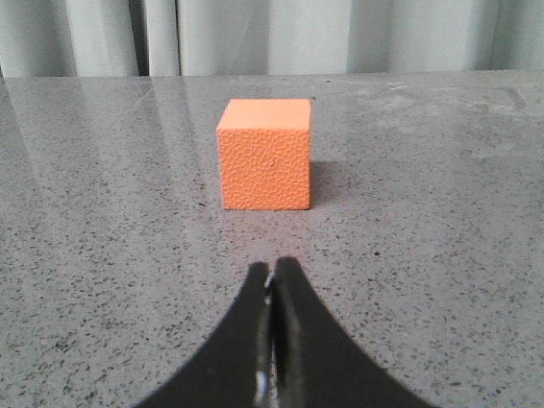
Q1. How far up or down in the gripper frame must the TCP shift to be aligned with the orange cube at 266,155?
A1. 2.9 centimeters down.

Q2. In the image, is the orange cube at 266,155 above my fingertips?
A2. Yes.

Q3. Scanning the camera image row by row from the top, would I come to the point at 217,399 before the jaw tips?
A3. No.

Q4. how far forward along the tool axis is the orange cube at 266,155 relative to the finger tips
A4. 18.9 centimeters.

